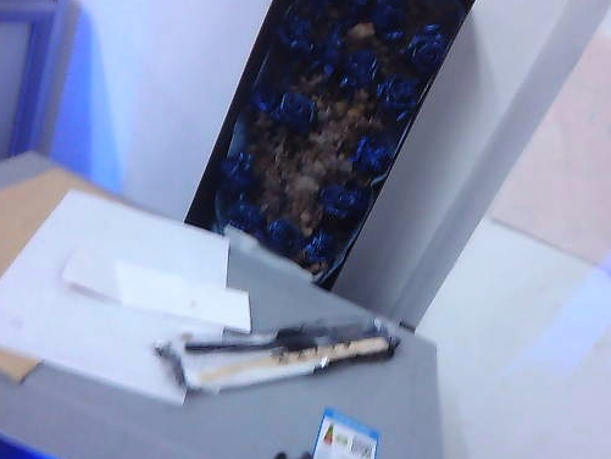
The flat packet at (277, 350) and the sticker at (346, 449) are 4 inches apart.
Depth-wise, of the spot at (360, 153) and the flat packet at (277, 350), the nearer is the flat packet at (277, 350).
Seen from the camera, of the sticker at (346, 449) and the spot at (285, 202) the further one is the spot at (285, 202).
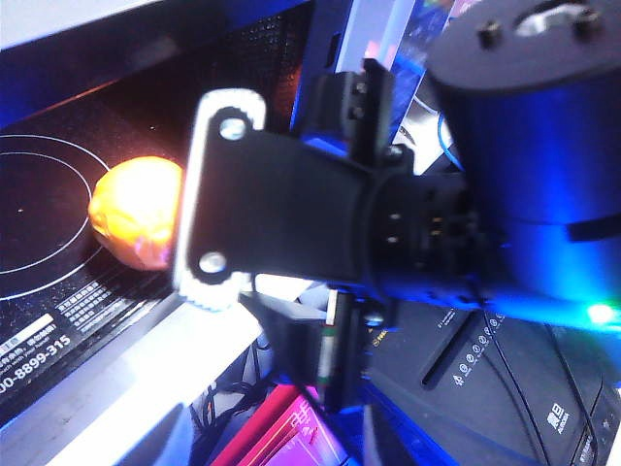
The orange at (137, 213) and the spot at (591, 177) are 10 inches apart.
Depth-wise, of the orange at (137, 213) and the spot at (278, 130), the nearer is the orange at (137, 213).
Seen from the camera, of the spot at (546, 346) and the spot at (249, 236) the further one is the spot at (546, 346).
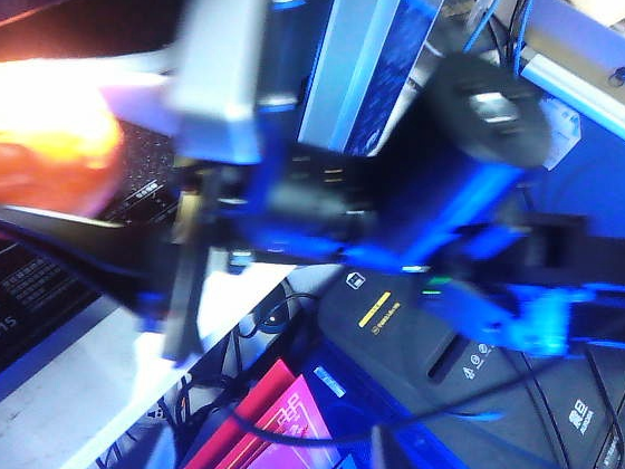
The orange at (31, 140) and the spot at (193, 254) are 3 inches apart.
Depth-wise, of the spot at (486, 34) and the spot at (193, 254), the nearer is the spot at (193, 254).
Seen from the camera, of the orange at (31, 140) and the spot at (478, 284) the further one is the spot at (478, 284).
